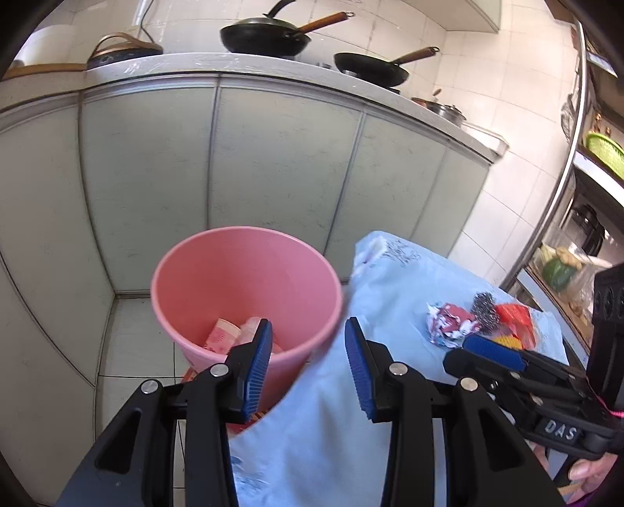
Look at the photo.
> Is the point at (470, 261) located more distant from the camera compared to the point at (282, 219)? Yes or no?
yes
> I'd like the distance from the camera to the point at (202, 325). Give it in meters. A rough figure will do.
about 0.37 meters
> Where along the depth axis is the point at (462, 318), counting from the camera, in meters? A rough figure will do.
about 0.24 meters
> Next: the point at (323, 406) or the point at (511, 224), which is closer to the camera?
the point at (323, 406)
